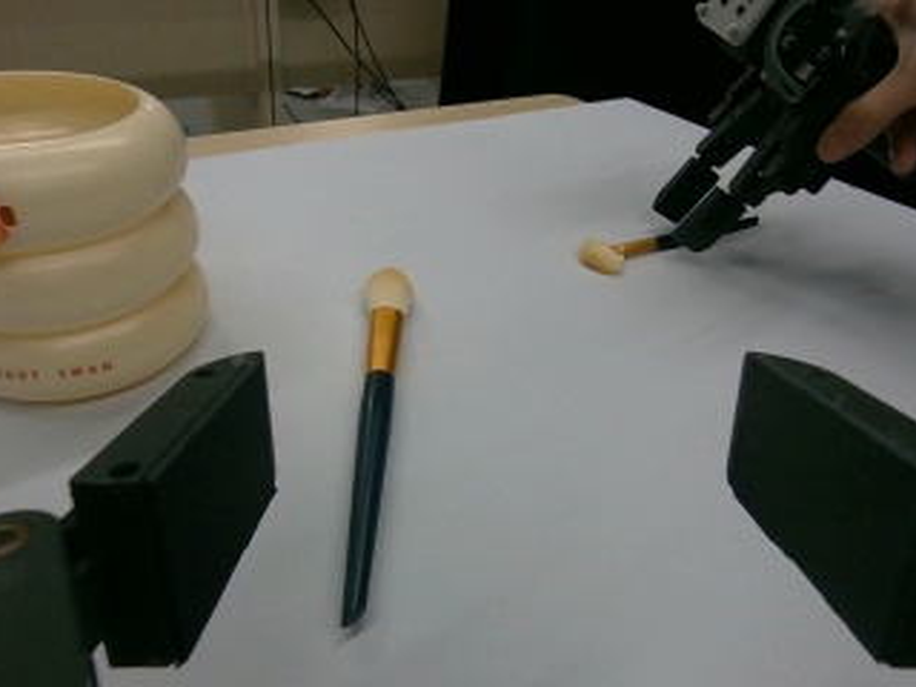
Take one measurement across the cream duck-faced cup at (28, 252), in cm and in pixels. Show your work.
Physical span ≈ 12.8 cm
Endpoints: (2, 72), (49, 398)
Apparent span = √((49 − 2)² + (398 − 72)²) = 329 px
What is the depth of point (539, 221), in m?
0.41
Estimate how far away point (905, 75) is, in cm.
28.9
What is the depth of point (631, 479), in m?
0.24
